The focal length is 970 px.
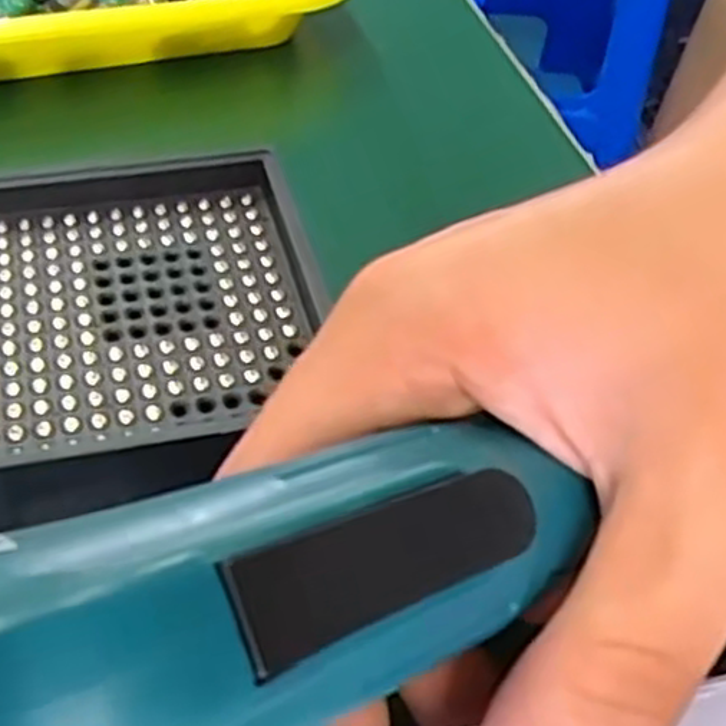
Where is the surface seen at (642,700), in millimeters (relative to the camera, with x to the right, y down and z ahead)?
(37, 45, 140)

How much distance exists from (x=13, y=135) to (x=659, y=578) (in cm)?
23.5

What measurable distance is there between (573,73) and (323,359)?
155.0cm

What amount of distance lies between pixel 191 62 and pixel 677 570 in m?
0.239

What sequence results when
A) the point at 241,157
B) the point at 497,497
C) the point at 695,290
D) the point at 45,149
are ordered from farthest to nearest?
the point at 45,149, the point at 241,157, the point at 695,290, the point at 497,497

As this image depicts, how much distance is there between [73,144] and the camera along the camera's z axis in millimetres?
296

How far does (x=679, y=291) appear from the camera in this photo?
5.88 inches

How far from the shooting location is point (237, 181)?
257 mm

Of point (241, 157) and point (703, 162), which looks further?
point (241, 157)

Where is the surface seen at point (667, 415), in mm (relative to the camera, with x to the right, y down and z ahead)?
(43, 7, 147)

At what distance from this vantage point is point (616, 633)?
142mm

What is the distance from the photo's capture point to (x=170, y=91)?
31.3 centimetres

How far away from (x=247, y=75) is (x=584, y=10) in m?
1.334

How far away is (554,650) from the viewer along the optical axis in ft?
0.470

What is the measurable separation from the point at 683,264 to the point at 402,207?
0.175 metres

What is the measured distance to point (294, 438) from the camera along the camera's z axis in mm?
156

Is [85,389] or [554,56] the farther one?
[554,56]

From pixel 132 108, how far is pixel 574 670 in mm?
231

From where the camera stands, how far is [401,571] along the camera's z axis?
0.380ft

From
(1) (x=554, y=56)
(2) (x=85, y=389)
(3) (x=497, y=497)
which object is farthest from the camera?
(1) (x=554, y=56)

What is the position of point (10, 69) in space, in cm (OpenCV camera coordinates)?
(-11.2, -9.3, 29.1)

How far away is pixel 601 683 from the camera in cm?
14.0

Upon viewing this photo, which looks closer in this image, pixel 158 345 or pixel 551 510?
pixel 551 510
